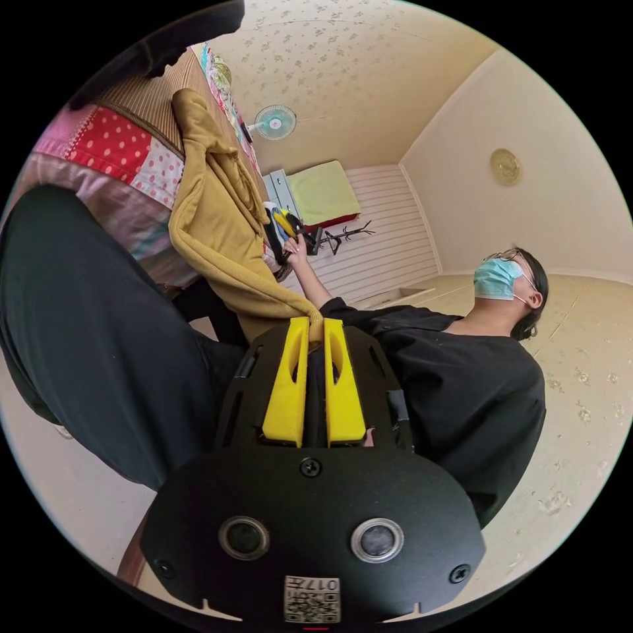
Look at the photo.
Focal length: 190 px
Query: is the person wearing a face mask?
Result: yes, they have a light blue mask on.
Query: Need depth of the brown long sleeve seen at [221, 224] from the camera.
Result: 0.39 metres
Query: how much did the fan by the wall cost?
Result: i can't tell the fan's price from the photo.
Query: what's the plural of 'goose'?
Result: geese
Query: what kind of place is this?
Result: a room inside a home, probably a bedroom
